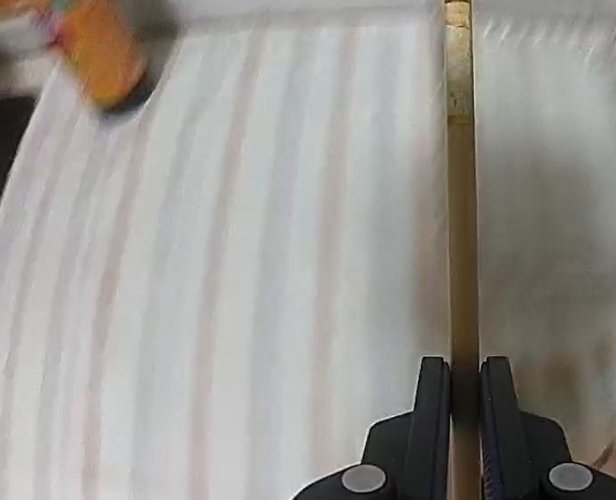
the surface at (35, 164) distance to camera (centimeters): 43.2
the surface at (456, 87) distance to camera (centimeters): 11.9
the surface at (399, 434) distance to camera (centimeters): 9.5
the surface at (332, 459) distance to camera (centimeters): 30.4
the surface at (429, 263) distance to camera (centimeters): 34.1
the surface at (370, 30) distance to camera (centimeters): 43.0
